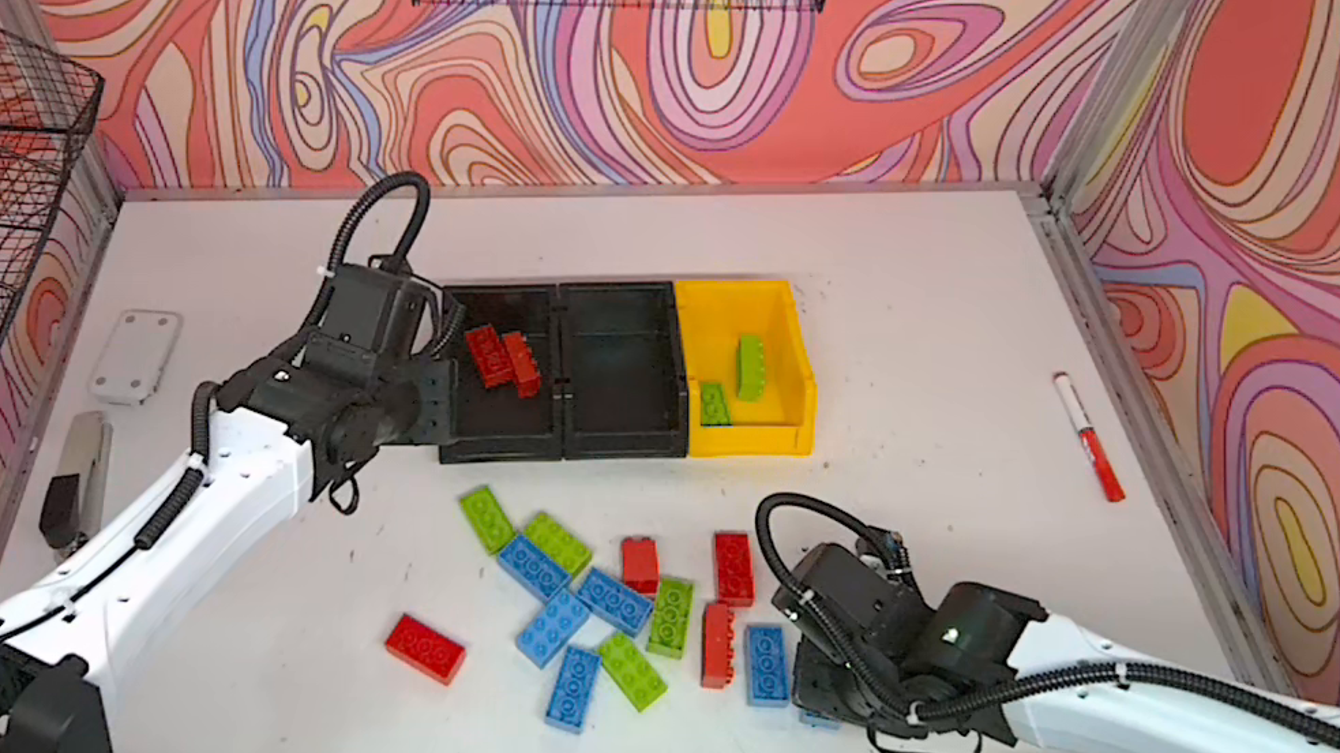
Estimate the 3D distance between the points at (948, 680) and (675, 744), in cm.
31.5
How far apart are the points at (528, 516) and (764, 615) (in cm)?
23.4
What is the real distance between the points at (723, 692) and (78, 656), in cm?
57.2
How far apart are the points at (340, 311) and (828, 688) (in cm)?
45.8
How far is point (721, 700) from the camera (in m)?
0.847
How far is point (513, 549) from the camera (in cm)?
92.1
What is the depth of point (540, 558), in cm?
91.2
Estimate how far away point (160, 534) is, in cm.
48.8
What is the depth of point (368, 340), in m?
0.649
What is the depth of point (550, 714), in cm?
82.8
